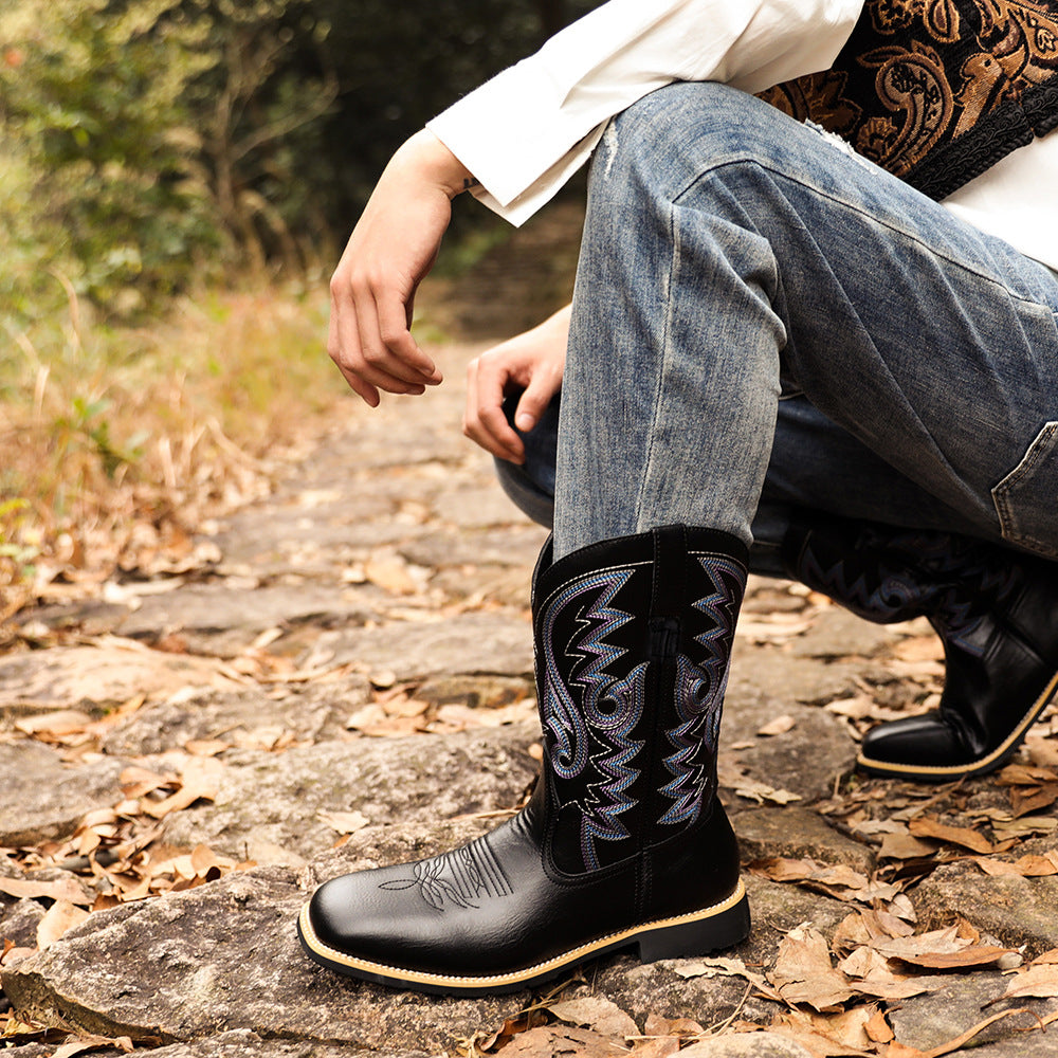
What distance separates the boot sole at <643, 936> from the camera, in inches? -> About 44.5 in from the camera.
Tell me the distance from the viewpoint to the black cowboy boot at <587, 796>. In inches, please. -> Approximately 43.5 in.
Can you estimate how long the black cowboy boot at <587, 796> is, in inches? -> I'd put the black cowboy boot at <587, 796> at 14.0 in.
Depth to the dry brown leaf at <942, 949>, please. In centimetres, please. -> 109.5 cm.
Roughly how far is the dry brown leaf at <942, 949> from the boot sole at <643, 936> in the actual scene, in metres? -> About 0.199 m apart.
